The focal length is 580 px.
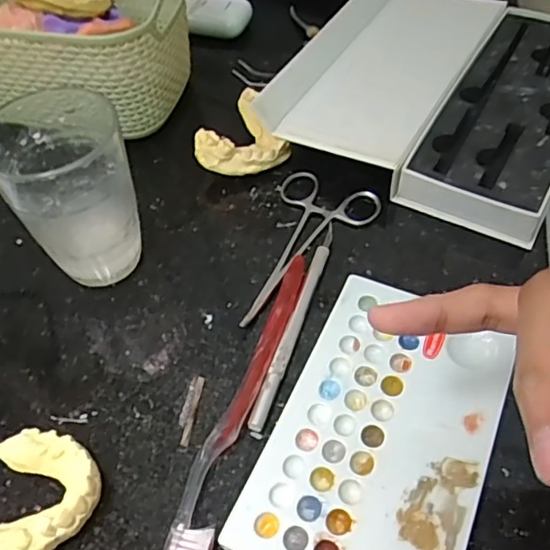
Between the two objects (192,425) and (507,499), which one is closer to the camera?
(507,499)

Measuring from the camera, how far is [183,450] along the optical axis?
273 millimetres

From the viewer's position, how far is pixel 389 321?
17.4 centimetres

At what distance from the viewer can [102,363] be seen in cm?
30.5

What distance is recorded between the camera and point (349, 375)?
11.05 inches

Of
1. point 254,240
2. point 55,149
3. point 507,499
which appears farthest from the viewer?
point 254,240

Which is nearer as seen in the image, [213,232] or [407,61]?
[213,232]

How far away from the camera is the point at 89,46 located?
350mm

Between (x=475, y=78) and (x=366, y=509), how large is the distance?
0.305 metres

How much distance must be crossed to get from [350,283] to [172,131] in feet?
0.639

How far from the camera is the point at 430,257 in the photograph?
336mm

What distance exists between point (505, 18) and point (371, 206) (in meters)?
0.209

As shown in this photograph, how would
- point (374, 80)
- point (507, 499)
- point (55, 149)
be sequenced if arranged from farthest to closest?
point (374, 80) > point (55, 149) > point (507, 499)

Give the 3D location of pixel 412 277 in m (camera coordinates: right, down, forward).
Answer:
(0.078, 0.002, 0.327)

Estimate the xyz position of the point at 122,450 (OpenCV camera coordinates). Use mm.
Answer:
(-73, 84, 274)

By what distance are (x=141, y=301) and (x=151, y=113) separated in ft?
0.470

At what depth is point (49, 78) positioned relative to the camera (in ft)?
1.228

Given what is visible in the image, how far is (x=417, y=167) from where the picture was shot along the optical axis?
0.349 m

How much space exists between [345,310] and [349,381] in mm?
41

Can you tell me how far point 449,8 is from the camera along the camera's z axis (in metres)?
0.456

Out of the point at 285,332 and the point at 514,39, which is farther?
the point at 514,39

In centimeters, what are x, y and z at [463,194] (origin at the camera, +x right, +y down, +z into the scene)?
(10.9, -4.7, 33.5)
